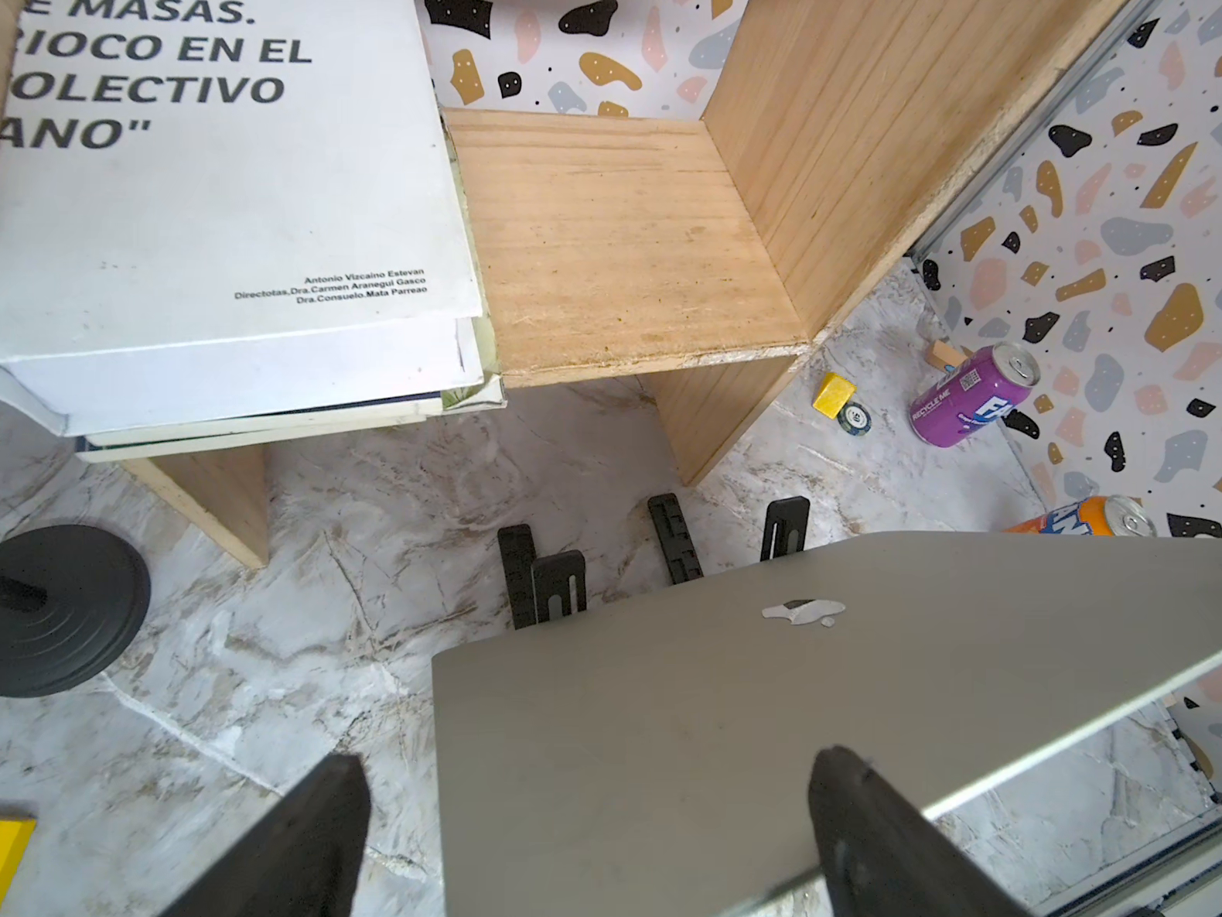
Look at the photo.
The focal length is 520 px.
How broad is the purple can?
63 mm.
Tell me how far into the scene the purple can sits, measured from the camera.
532 mm.
